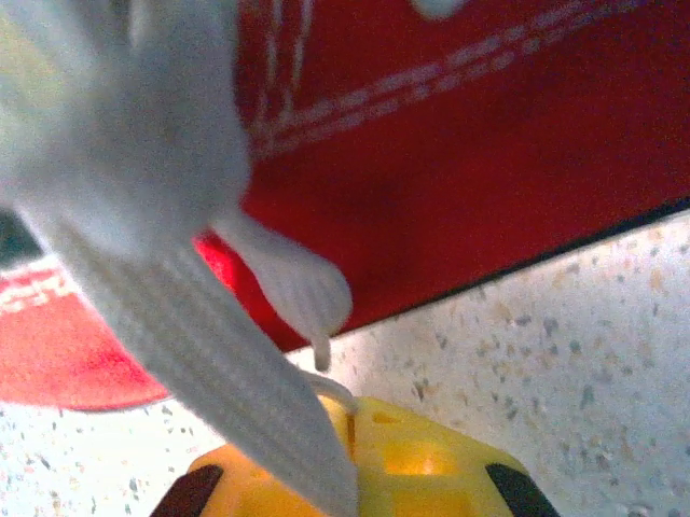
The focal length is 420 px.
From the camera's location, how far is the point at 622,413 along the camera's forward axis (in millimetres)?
80

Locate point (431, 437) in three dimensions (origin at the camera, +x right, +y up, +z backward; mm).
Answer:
(14, -30, -71)

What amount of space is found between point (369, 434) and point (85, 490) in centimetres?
10.4

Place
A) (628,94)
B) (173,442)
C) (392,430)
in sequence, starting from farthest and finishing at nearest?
1. (173,442)
2. (392,430)
3. (628,94)

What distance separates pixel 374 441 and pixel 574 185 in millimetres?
49

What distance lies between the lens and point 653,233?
78mm

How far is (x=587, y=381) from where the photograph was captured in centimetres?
8.2

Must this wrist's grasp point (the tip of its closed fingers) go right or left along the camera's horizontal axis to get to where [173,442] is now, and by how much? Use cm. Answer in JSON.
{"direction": "left", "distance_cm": 4.9}

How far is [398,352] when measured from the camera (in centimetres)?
9.4

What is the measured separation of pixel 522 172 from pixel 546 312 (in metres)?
0.042

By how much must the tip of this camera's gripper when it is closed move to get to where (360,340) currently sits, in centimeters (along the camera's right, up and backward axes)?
(0.2, 1.7, -0.4)

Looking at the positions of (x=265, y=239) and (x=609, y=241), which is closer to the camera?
(x=265, y=239)

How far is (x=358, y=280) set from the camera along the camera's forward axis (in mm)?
59

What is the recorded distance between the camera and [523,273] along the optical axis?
8.6 centimetres

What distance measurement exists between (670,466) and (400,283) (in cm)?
6.6

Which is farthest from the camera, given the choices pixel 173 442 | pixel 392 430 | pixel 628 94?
pixel 173 442

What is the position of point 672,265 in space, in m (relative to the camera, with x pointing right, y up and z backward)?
(0.060, 0.000, -0.078)

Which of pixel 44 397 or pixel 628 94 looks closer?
pixel 628 94

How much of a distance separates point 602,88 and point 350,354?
70 millimetres

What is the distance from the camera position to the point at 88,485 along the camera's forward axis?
0.124 metres

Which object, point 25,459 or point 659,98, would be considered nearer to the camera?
point 659,98

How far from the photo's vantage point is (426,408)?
0.092 metres

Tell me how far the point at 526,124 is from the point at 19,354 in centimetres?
7.7

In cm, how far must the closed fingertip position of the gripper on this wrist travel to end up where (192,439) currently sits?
4.8

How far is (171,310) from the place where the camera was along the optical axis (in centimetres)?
3.7

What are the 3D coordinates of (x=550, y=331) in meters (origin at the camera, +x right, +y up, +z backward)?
(0.041, -0.014, -0.084)

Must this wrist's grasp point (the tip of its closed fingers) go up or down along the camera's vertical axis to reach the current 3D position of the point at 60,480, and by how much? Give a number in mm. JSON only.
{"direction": "down", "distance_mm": 32}
